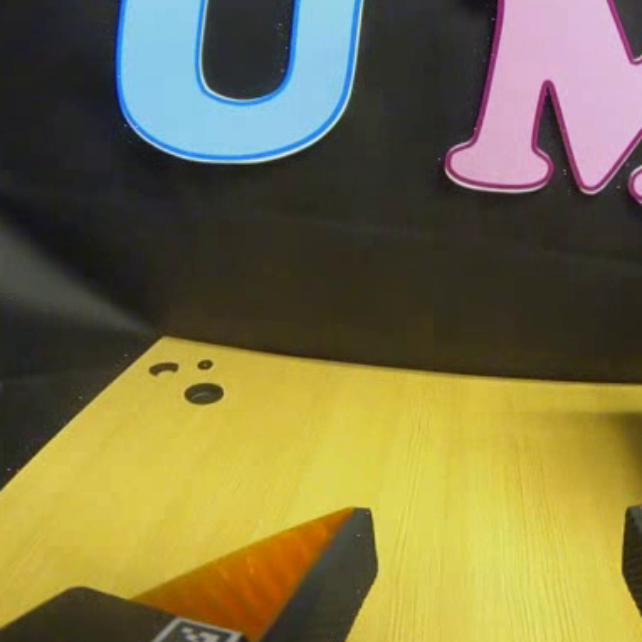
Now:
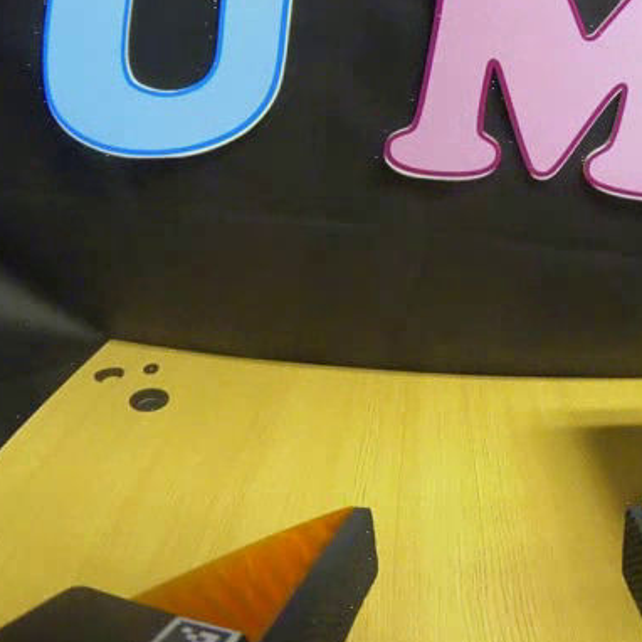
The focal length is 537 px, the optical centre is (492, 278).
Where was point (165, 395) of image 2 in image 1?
[219, 390]
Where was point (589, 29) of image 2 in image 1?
[635, 53]
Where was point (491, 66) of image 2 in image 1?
[545, 86]
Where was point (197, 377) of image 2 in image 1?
[250, 373]
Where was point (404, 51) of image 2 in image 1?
[464, 70]
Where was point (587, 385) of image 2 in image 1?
[625, 390]
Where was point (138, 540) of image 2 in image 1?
[188, 532]
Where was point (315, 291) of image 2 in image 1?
[370, 294]
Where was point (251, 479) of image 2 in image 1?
[303, 470]
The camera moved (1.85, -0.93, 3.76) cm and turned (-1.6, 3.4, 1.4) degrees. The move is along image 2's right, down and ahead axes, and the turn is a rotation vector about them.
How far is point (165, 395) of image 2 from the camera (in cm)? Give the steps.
Match in image 1: (219, 390)
Lens distortion: too large to triangulate
Estimated depth ≈ 58.5 cm
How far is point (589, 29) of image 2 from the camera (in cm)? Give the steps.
Match in image 1: (635, 53)
Lens distortion: too large to triangulate
Estimated depth ≈ 44.6 cm
